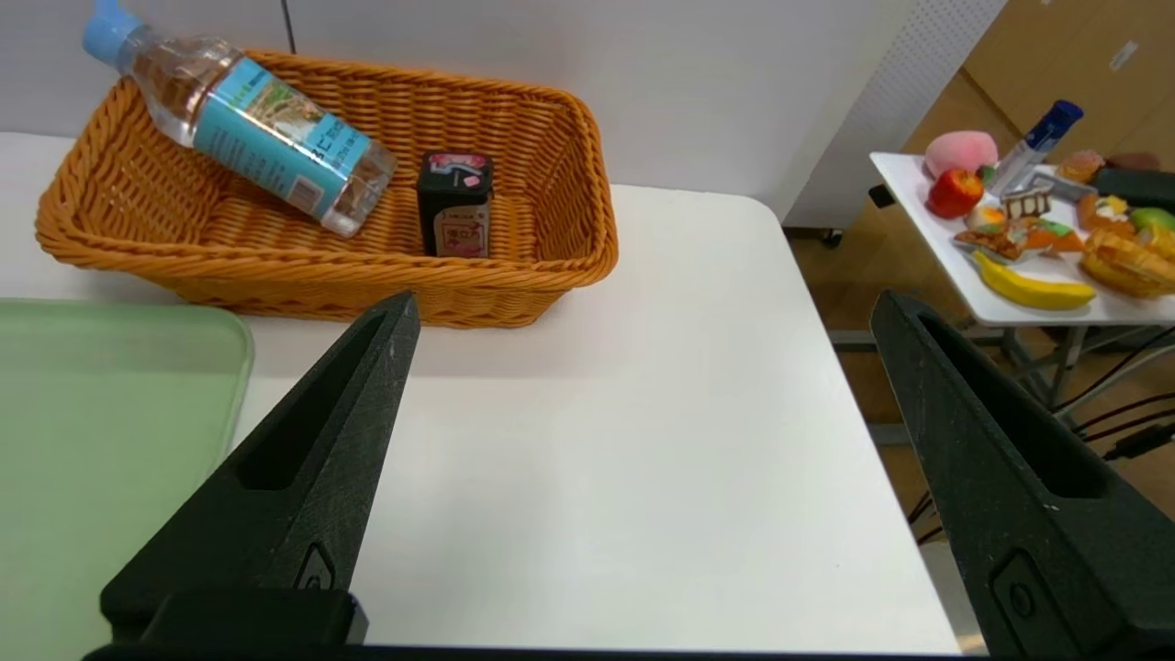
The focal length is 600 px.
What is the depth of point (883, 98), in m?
1.350
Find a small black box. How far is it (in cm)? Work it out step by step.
Pixel: (454, 202)
Endpoints: (419, 205), (489, 205)
Apparent size = 489 - 419 = 70 px
Real size ~ 4.1 cm
Depth = focal length * real size / apparent size = 600 * 4.1 / 70 = 35.1 cm
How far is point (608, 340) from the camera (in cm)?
43.9
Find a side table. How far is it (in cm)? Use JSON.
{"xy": [972, 302], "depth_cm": 95.9}
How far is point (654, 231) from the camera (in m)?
0.530
